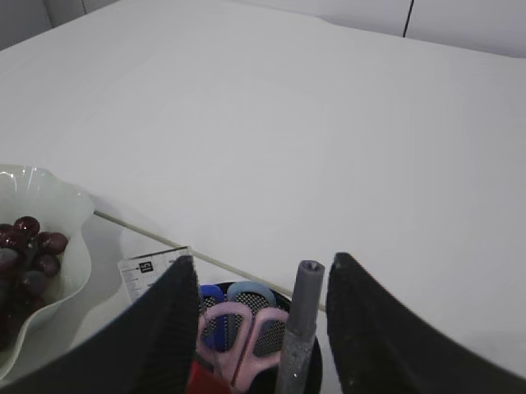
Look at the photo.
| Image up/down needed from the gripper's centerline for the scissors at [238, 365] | down |
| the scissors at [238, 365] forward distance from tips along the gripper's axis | 43 millimeters |
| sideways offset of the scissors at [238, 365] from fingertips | 10 millimeters to the left |
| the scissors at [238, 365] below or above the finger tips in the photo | below |
